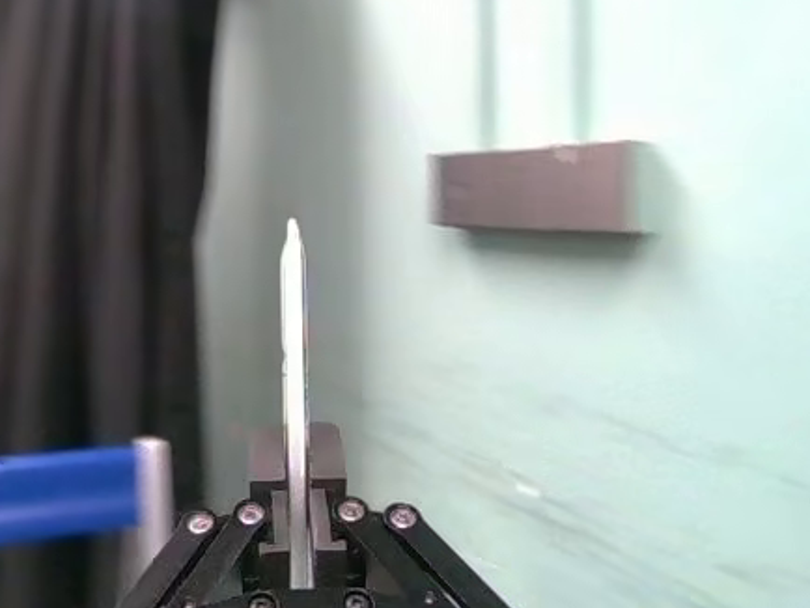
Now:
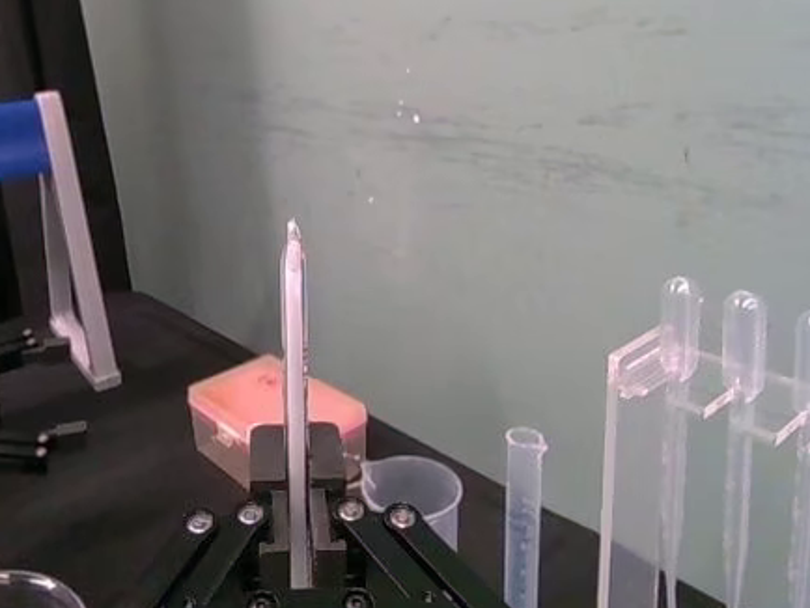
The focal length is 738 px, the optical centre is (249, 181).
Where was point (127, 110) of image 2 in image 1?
[235, 372]
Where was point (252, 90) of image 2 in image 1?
[360, 398]
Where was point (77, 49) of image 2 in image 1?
[192, 344]
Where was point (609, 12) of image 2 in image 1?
[749, 456]
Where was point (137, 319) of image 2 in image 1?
out of view
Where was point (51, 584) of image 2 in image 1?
out of view
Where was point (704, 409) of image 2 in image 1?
out of view
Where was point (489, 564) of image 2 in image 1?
out of view
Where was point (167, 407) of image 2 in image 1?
out of view
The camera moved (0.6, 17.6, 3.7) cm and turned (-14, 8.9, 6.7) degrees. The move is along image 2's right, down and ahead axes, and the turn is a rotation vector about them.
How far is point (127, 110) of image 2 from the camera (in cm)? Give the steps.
In image 1: (235, 372)
Lens distortion: small
With the camera's turn undone = (235, 372) rotated by (14, -8.9, -6.7) degrees = (133, 196)
Parallax in y = 196 - 110 = 86 px
Pixels from centre = 196 - 181 = 15 px
Depth = (focal length * move down - pixels from centre * move ahead) / parallax = (738 * 17.6 - 15 * 3.7) / 86 = (12988.8 - 55.5) / 86 = 12933.3 / 86 = 150.4 cm
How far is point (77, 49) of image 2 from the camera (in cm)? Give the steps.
In image 1: (192, 344)
Lens distortion: small
With the camera's turn undone = (192, 344) rotated by (14, -8.9, -6.7) degrees = (86, 175)
Parallax in y = 175 - 49 = 126 px
Pixels from centre = 175 - 181 = -6 px
Depth = (focal length * move down - pixels from centre * move ahead) / parallax = (738 * 17.6 - (-6) * 3.7) / 126 = (12988.8 - (-22.2)) / 126 = 13011 / 126 = 103.3 cm
